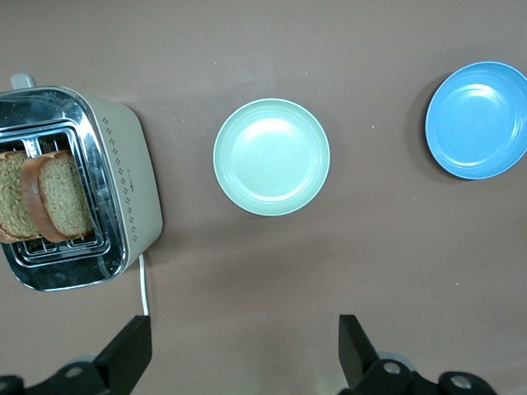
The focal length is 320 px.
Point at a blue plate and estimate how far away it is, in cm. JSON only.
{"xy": [476, 117], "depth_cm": 55.4}
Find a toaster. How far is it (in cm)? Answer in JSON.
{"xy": [44, 119], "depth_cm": 36.5}
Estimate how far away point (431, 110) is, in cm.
54.4
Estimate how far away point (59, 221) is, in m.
0.357
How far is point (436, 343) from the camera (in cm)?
64.1
